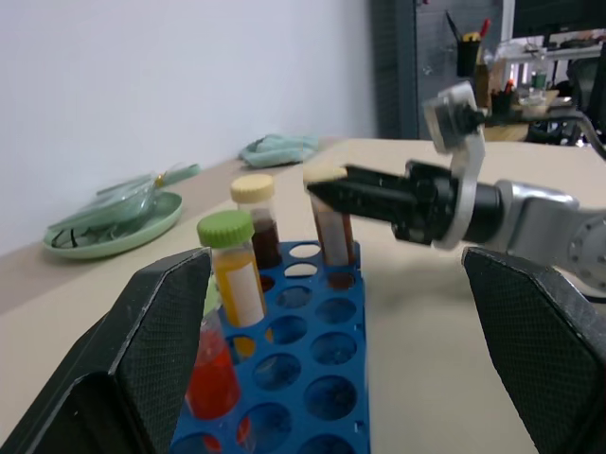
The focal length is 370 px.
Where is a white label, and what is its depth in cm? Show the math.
Location: (242, 279)
Opposite edges: (233, 298), (259, 292)
Size in pixels = sqrt((259 - 233)^2 + (298 - 292)^2) = 27 px
Real size ≈ 1.7 cm
Distance from the camera = focal length * real size / size in pixels = 370 * 1.7 / 27 = 23.3 cm
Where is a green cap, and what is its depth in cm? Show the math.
Location: (223, 229)
Opposite edges: (198, 235), (251, 223)
Size in pixels = sqrt((251 - 198)^2 + (235 - 223)^2) = 54 px
Real size ≈ 3.2 cm
Distance from the camera = focal length * real size / size in pixels = 370 * 3.2 / 54 = 21.9 cm
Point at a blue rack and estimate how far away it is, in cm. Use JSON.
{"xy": [304, 382], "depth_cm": 20.0}
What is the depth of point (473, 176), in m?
0.253
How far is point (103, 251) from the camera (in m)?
0.472
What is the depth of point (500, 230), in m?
0.266
